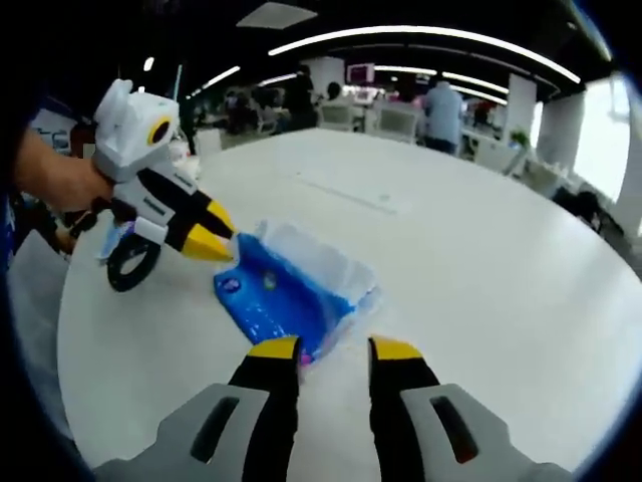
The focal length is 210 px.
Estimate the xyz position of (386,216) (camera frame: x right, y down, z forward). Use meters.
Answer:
(0.081, -0.041, 0.300)

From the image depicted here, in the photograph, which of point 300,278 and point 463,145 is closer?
point 300,278

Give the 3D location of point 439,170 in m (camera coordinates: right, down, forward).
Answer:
(0.296, -0.201, 0.498)

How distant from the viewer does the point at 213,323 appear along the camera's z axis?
0.530 feet

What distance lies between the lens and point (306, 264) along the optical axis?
16.5cm

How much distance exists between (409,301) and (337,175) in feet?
1.060

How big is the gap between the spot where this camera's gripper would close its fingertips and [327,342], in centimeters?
1.7

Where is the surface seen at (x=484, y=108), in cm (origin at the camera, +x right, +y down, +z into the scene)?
(360.4, -318.3, 323.6)

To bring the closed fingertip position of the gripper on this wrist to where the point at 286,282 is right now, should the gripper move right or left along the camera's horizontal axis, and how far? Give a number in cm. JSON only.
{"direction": "left", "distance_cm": 4.8}

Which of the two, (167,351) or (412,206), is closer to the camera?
(167,351)

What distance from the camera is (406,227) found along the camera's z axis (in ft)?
0.914

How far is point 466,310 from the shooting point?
170 mm

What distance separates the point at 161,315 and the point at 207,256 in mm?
91

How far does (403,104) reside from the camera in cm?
201.3

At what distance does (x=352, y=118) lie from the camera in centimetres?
258.1

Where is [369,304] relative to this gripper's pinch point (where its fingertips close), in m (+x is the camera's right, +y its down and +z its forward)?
(0.024, -0.001, 0.055)

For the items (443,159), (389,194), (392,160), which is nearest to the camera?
(389,194)

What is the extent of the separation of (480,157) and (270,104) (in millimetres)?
3961

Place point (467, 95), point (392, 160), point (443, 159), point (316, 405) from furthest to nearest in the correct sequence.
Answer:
point (467, 95)
point (443, 159)
point (392, 160)
point (316, 405)

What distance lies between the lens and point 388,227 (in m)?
0.279

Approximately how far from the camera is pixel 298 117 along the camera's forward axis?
3128 millimetres

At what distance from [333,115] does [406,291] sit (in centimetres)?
301.5

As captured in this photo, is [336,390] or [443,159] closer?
[336,390]

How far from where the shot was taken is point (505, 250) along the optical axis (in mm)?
237

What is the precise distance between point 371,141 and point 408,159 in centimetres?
26.1

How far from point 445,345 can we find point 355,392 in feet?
0.276

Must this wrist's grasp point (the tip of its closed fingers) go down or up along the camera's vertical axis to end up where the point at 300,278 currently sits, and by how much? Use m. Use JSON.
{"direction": "up", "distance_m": 0.029}
